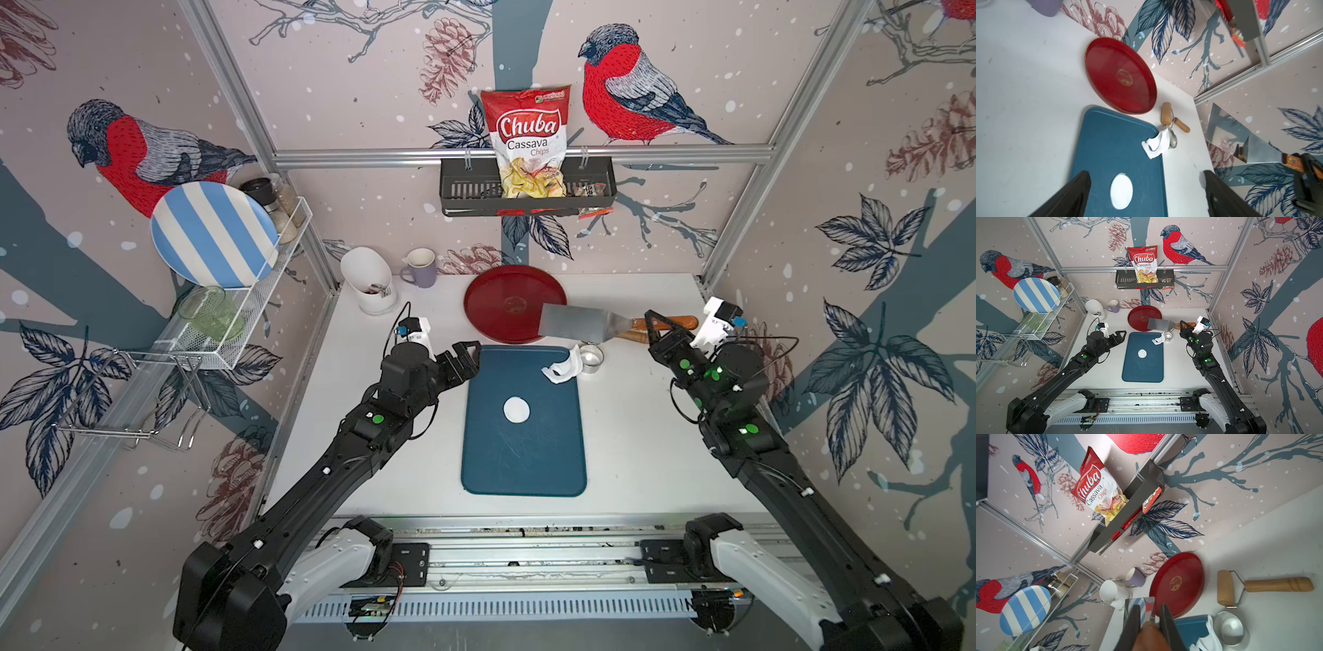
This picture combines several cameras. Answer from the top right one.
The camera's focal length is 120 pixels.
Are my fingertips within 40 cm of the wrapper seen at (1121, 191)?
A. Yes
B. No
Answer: A. Yes
